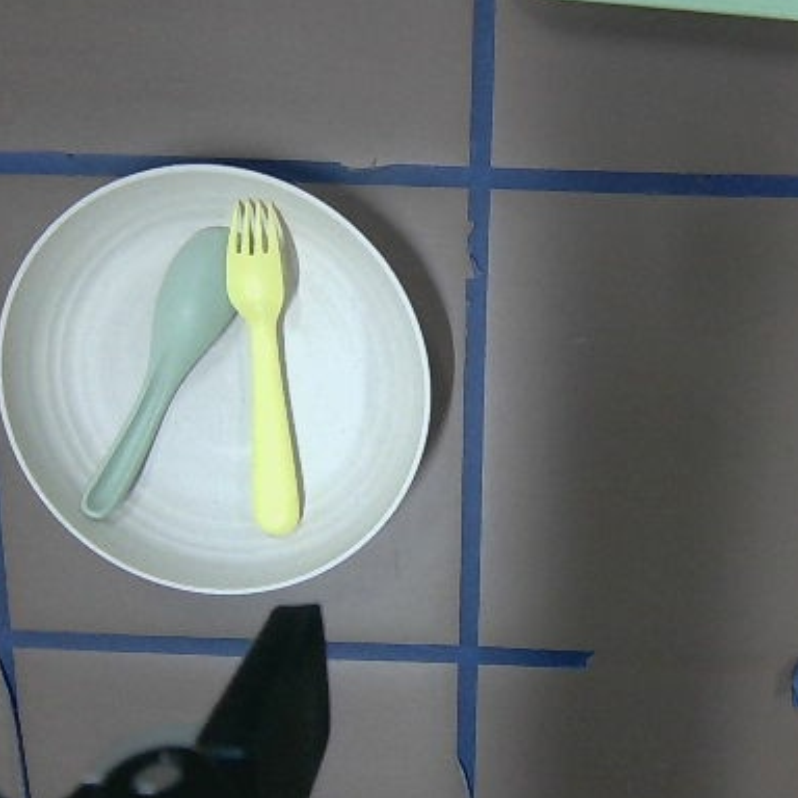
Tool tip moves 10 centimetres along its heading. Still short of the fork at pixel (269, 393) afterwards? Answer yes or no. Yes.
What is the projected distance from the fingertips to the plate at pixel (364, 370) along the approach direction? 30.6 centimetres.
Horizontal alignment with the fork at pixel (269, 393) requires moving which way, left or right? Left.
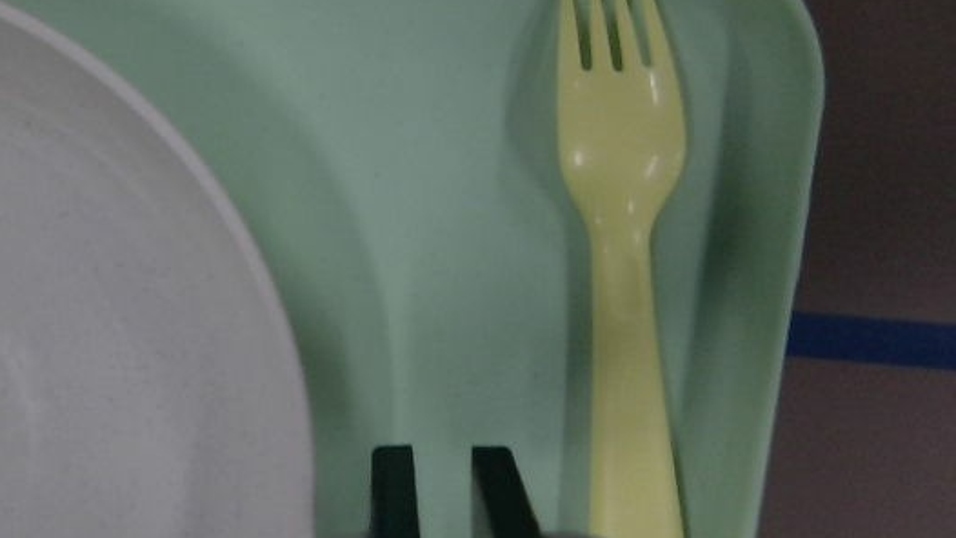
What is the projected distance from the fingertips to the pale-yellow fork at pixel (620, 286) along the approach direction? 2.3 centimetres.
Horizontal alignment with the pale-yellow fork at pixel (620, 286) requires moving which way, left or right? Right.
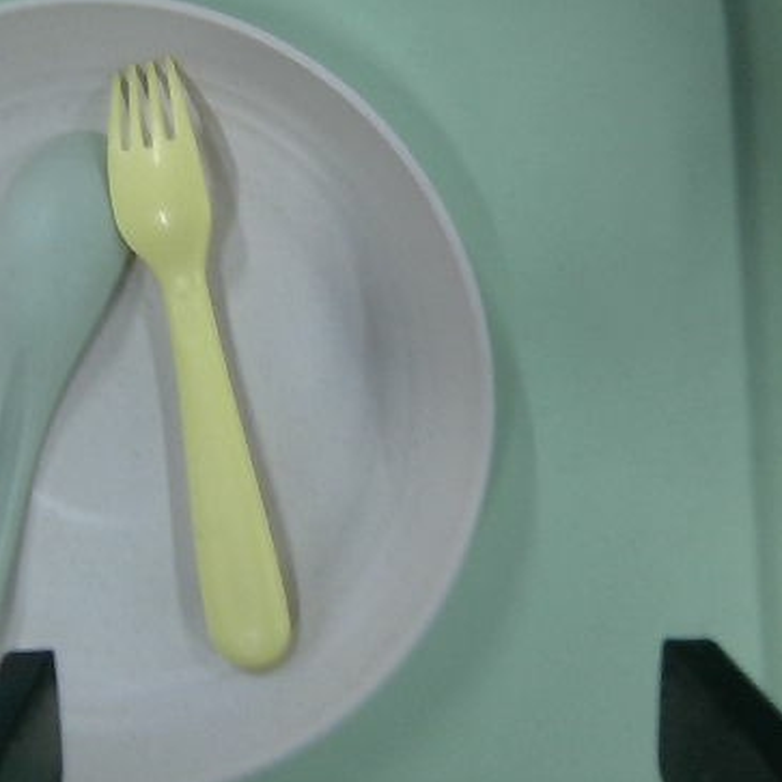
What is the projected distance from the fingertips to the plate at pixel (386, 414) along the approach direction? 11.4 centimetres.
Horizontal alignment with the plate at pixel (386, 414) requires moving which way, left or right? Right.
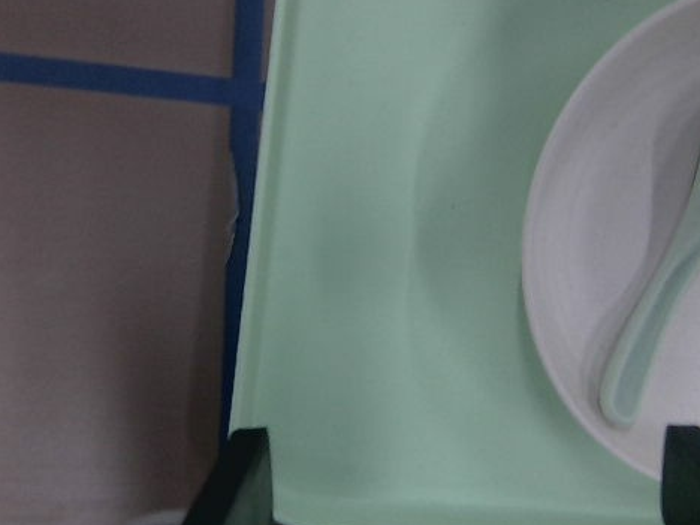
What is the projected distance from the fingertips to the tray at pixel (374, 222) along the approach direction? 10.5 centimetres.
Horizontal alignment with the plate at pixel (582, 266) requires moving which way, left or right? Right.
